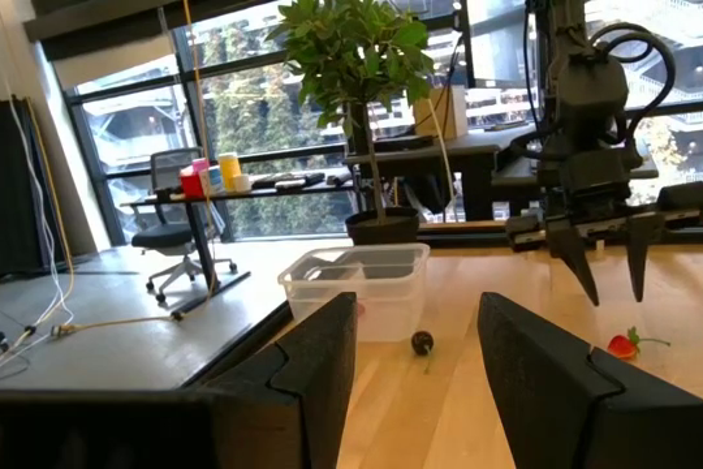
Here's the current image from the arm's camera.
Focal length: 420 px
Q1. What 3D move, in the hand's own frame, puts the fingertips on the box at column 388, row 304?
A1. left by 0.005 metres, down by 0.173 metres, forward by 0.320 metres

